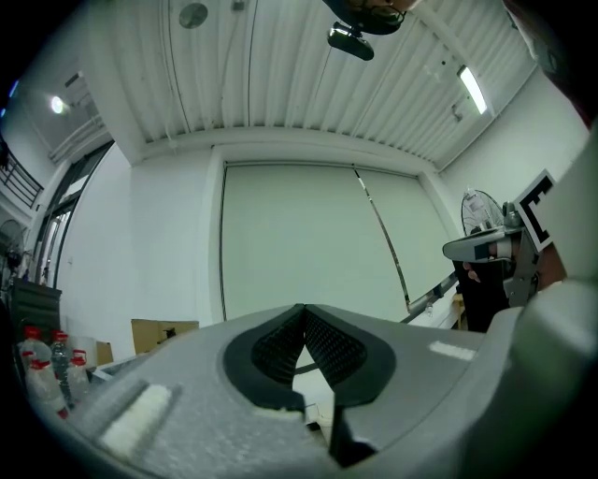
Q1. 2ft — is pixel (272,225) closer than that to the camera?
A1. no

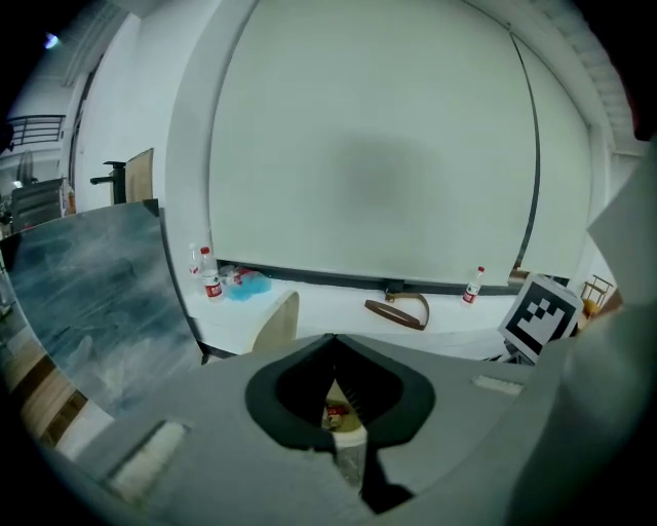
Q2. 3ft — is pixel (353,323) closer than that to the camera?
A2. yes

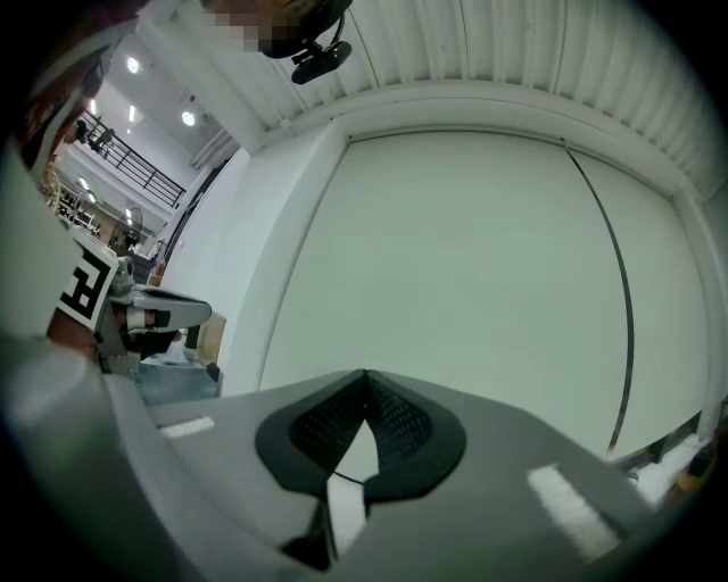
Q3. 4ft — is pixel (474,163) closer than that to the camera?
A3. yes

